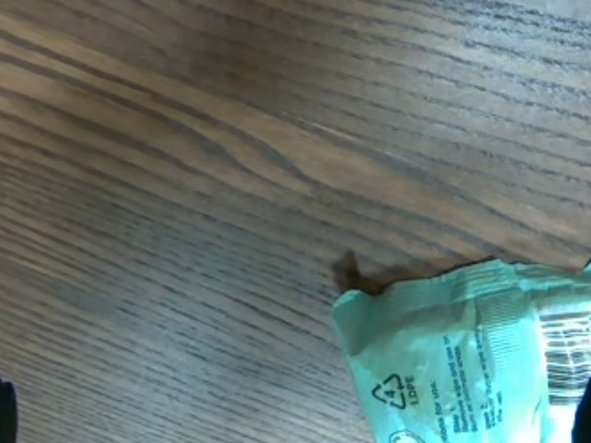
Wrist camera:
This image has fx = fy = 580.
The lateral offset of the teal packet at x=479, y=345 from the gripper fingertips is 5.0 centimeters right.
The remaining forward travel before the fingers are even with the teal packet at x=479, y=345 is 4.4 centimeters.
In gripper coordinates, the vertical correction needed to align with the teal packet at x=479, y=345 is 2.6 centimeters down.
